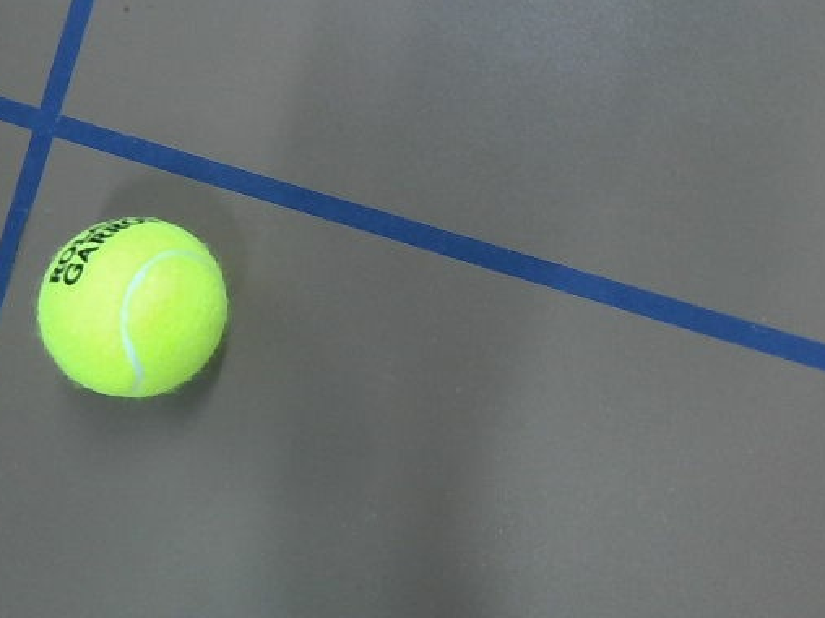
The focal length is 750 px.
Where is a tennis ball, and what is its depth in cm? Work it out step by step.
Pixel: (132, 302)
Endpoints: (38, 307), (226, 307)
Apparent span = 226 − 38 = 188 px
Actual span ≈ 6.7 cm
Depth = focal length × actual span / apparent span = 750 × 6.7 / 188 = 26.7 cm
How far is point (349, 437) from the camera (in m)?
0.317
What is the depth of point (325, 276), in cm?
31.9
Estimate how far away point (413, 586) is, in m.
0.313
